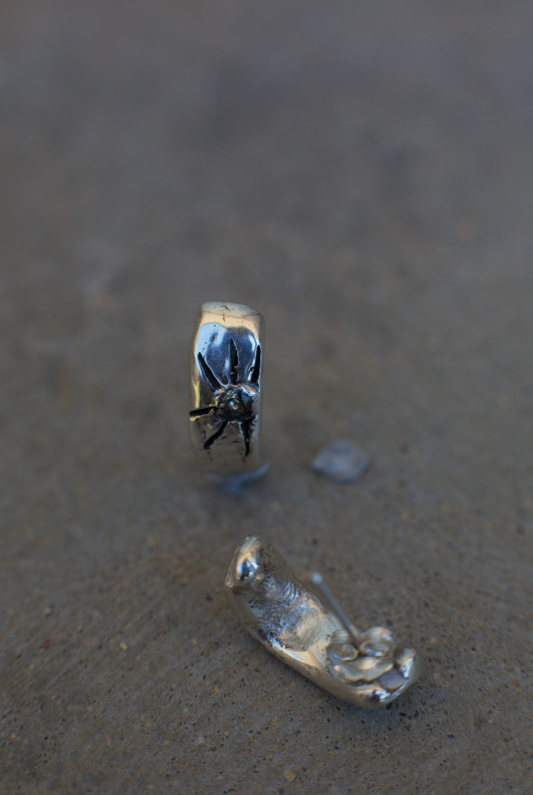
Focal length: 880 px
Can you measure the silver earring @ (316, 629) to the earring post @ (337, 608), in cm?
My estimate is 0.2 cm.
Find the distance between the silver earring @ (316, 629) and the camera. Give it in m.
Roughly 0.067 m.
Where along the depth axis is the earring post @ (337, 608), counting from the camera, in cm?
Roughly 6.7 cm.
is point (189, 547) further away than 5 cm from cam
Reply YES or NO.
YES
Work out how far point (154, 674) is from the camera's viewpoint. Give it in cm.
About 6.7 cm.
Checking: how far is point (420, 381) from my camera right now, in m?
Close to 0.093 m.
